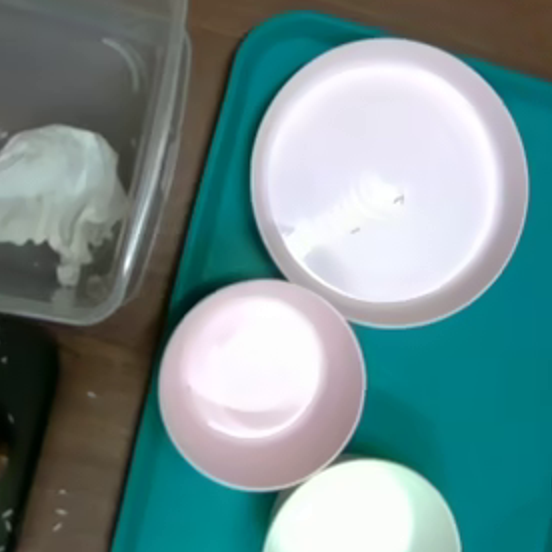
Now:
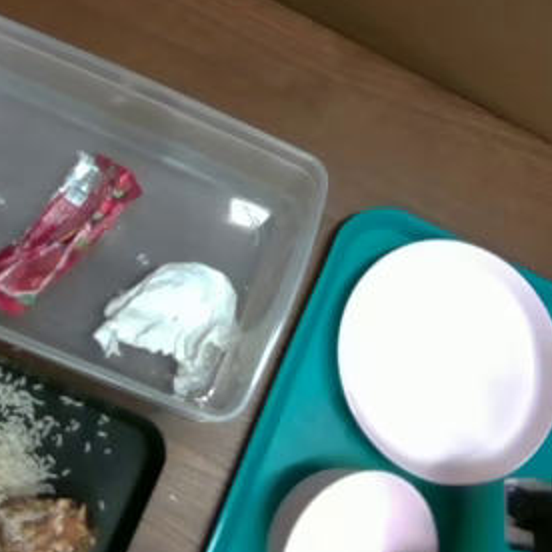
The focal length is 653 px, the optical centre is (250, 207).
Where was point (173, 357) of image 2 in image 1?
[47, 245]
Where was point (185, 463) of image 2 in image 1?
[97, 354]
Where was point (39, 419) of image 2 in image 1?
out of view
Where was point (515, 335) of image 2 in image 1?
[470, 141]
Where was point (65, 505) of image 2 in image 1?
out of view
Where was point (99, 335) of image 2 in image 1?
out of view
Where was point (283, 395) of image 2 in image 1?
[198, 260]
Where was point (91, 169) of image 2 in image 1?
out of view
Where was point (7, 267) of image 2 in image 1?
out of view
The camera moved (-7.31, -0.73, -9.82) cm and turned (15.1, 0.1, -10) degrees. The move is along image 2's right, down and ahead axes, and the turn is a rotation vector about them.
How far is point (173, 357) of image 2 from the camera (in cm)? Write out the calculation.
In image 1: (47, 245)
Lens distortion: small
Corrected for the turn = (47, 245) rotated by (-15.1, -0.1, 10) degrees = (18, 385)
Disparity in x = 18 - 173 = -155 px
Pixels from centre = 18 - 250 = -232 px
Depth = (focal length * move right - pixels from centre * move ahead) / disparity = (653 * (-7.31) - (-232) * (-9.82)) / (-155) = (-4773.43 - 2278.24) / (-155) = -7051.67 / (-155) = 45.5 cm
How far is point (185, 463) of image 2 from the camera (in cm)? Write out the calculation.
In image 1: (97, 354)
Lens distortion: small
Corrected for the turn = (97, 354) rotated by (-15.1, -0.1, 10) degrees = (40, 517)
Disparity in x = 40 - 185 = -145 px
Pixels from centre = 40 - 250 = -210 px
Depth = (focal length * move right - pixels from centre * move ahead) / disparity = (653 * (-7.31) - (-210) * (-9.82)) / (-145) = (-4773.43 - 2062.2) / (-145) = -6835.63 / (-145) = 47.1 cm
